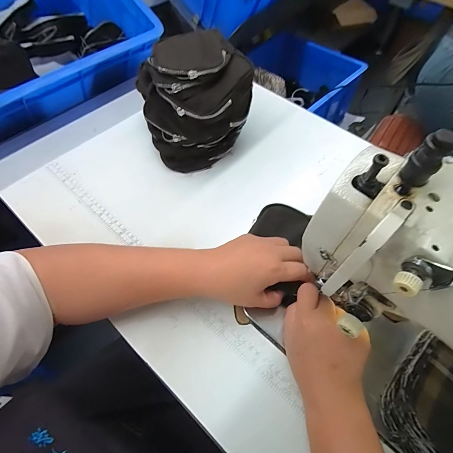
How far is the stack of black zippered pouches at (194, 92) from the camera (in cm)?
48.4
